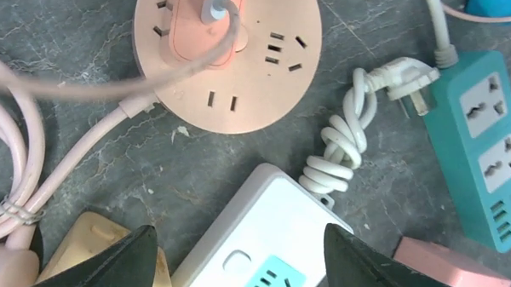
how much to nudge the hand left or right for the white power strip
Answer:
Best guess: 0.2 inches right.
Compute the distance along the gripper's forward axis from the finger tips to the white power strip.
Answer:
That'd be 0.9 inches.
